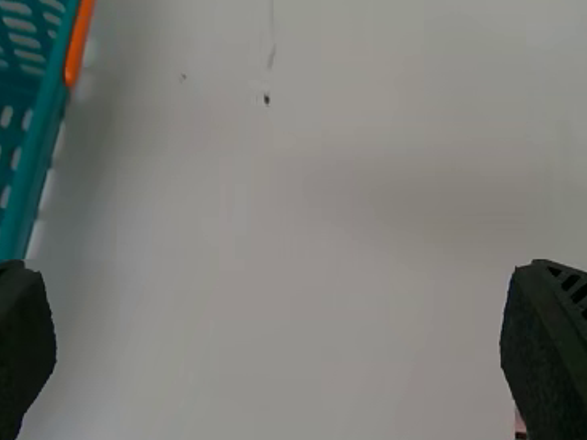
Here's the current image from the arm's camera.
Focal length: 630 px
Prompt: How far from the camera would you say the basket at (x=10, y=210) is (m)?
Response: 0.314 meters

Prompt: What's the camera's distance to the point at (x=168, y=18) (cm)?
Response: 44.1 centimeters

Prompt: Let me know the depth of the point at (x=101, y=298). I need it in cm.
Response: 37.3 centimeters

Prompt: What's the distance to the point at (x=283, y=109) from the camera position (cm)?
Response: 43.2 centimeters

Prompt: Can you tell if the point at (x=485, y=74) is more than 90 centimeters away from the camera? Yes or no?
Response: No

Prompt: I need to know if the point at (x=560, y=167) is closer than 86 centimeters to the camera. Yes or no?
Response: Yes

